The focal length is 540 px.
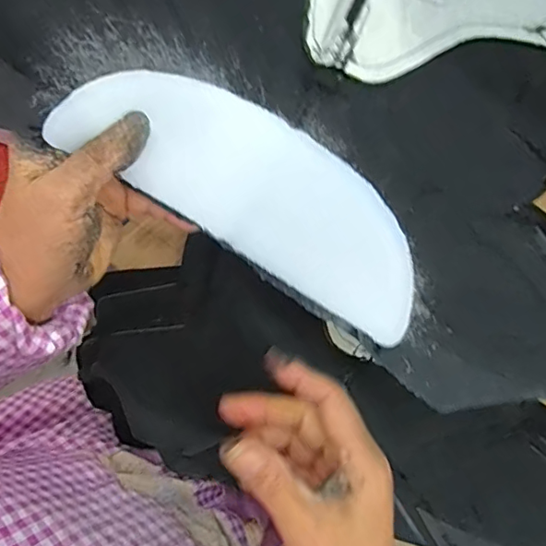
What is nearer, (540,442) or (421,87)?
(421,87)

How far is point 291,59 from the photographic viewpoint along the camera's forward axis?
296 mm

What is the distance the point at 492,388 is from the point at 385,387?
0.156 meters

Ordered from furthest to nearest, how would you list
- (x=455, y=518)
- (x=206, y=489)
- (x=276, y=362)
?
(x=206, y=489) > (x=455, y=518) > (x=276, y=362)

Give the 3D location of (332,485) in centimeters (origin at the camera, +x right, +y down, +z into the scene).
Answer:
(2.9, 10.5, 26.9)

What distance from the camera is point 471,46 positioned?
27.7 cm

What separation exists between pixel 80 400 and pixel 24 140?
0.917ft

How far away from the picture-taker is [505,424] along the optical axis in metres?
0.401

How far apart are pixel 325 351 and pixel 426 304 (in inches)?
5.76

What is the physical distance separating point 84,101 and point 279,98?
10.2 cm

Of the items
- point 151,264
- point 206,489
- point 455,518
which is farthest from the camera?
point 151,264

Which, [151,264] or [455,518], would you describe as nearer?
[455,518]

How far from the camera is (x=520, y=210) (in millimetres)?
262

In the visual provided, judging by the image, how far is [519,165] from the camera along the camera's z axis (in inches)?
10.36

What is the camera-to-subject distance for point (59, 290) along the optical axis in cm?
29.2

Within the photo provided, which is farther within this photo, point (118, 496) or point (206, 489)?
point (206, 489)

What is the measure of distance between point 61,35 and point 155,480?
0.307 m

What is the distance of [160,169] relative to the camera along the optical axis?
11.59 inches

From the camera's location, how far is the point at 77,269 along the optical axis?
0.289 meters

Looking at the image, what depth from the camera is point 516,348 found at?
24.8 cm

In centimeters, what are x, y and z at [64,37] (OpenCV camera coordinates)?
(-9.7, -11.0, 25.3)

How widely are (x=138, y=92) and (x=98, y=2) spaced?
0.142 feet

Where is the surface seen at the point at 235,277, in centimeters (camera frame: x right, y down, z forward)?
(-2.8, 0.3, 40.9)
